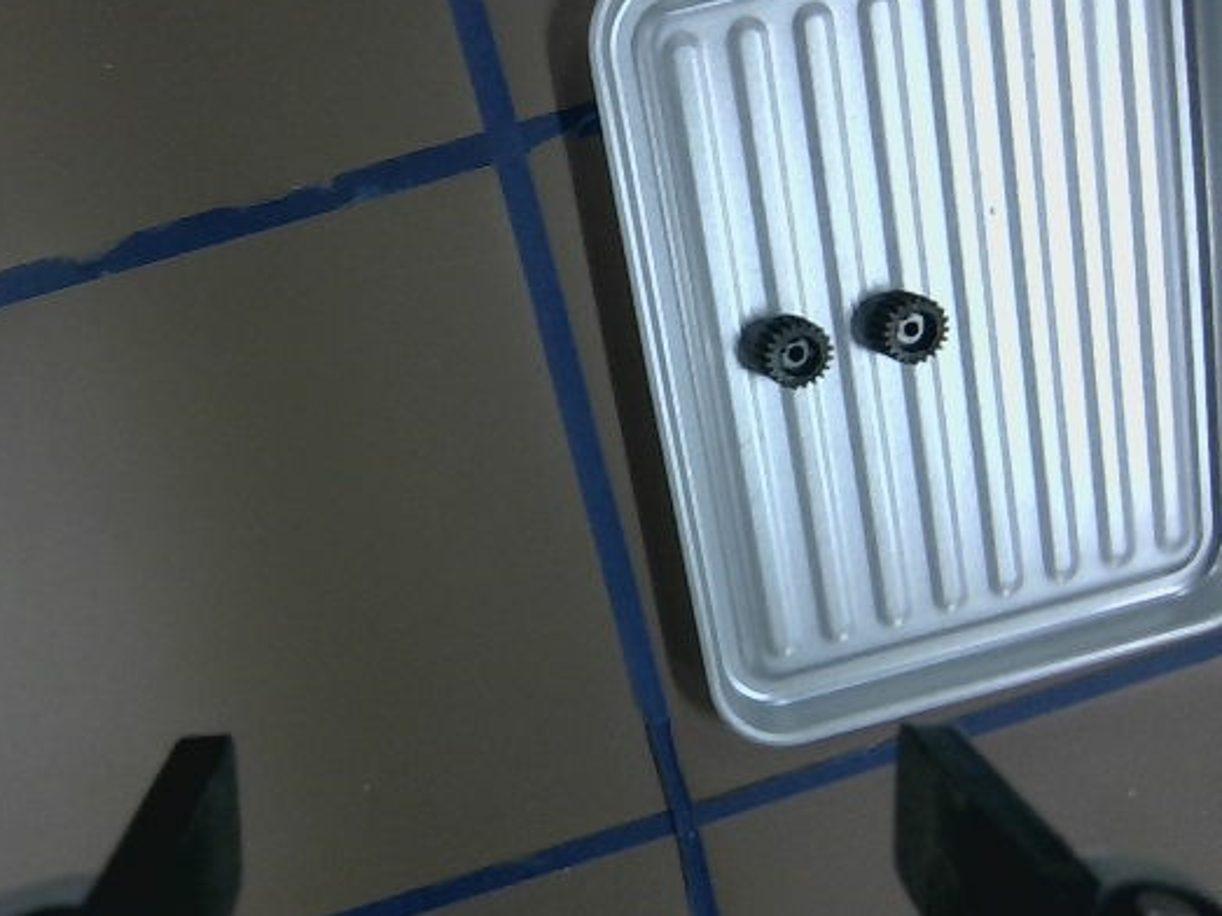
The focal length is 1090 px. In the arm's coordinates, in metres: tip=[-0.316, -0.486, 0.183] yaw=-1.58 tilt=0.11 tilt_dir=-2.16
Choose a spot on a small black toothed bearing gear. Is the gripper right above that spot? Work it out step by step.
Small black toothed bearing gear: pixel (788, 349)
Where the gripper would land: (465, 449)
Offset right in the image ≈ 0.100 m
Offset up in the image ≈ 0.030 m
Image right, in the arm's axes = (cos(yaw), sin(yaw)) = (cos(-1.58), sin(-1.58)) = (-0.009, -1.000)
Image up, in the arm's axes = (-sin(yaw), cos(yaw)) = (1.000, -0.009)
Move = offset right × image right + offset up × image up = 0.100 × (-0.009, -1.000) + 0.030 × (1.000, -0.009) = (0.029, -0.100) m
Goal = tip + move = (-0.316, -0.486) + (0.029, -0.100) = (-0.287, -0.586) m
Distance to move = √(0.029² + (-0.100)²) = 0.104 m
Lined up (within 0.02 m)? 0.104 ≥ 0.02, so no
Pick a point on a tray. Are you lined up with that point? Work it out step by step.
Tray: pixel (938, 87)
Where the gripper would land: (465, 449)
Offset right in the image ≈ 0.146 m
Offset up in the image ≈ 0.107 m
Image right, in the arm's axes = (cos(yaw), sin(yaw)) = (cos(-1.58), sin(-1.58)) = (-0.009, -1.000)
Image up, in the arm's axes = (-sin(yaw), cos(yaw)) = (1.000, -0.009)
Move = offset right × image right + offset up × image up = 0.146 × (-0.009, -1.000) + 0.107 × (1.000, -0.009) = (0.106, -0.147) m
Goal = tip + move = (-0.316, -0.486) + (0.106, -0.147) = (-0.210, -0.633) m
Distance to move = √(0.106² + (-0.147)²) = 0.181 m
Lined up (within 0.02 m)? 0.181 ≥ 0.02, so no
